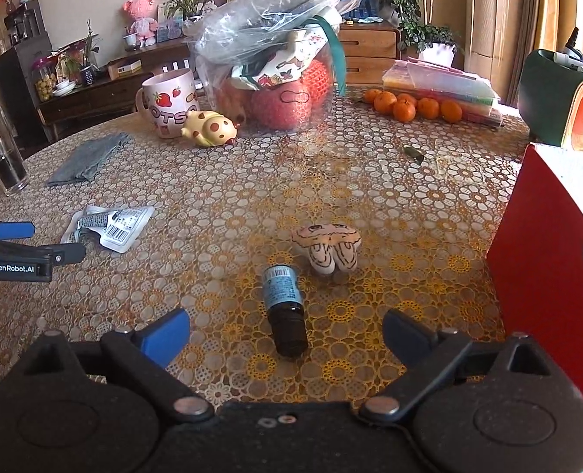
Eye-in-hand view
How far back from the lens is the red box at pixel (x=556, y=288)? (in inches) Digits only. 5.2
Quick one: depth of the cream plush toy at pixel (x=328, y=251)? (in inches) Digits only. 8.9
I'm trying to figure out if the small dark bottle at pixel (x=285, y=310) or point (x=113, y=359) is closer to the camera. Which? point (x=113, y=359)
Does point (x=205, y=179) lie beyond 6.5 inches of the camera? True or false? true
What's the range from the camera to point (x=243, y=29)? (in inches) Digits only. 14.3
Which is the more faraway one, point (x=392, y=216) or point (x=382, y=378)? point (x=392, y=216)
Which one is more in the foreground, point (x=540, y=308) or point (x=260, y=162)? point (x=540, y=308)
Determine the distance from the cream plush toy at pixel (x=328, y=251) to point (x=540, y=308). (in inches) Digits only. 5.9
